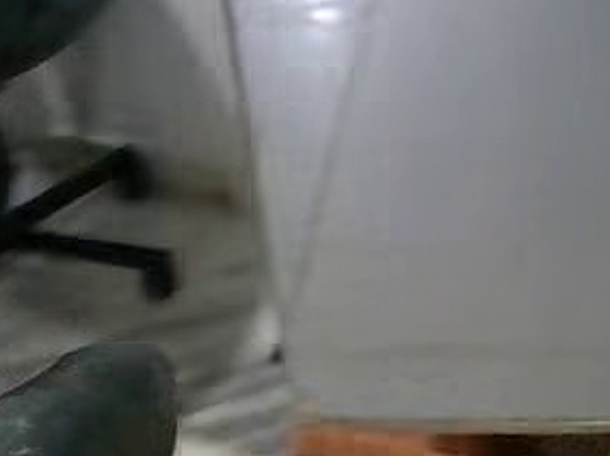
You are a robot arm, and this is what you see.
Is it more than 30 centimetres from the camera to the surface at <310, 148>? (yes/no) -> Yes.
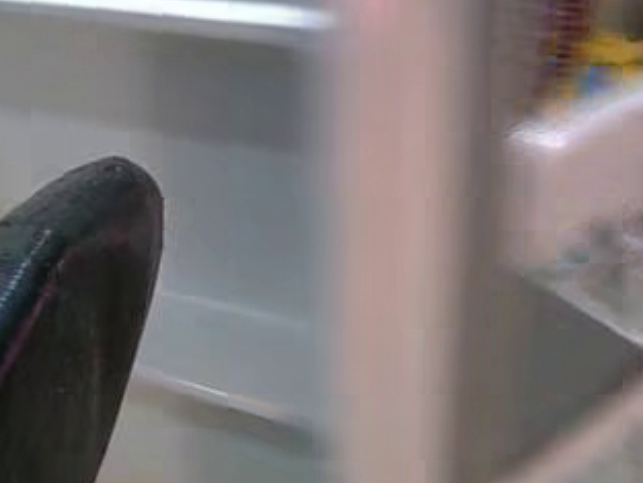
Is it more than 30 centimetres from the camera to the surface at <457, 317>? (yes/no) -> Yes.
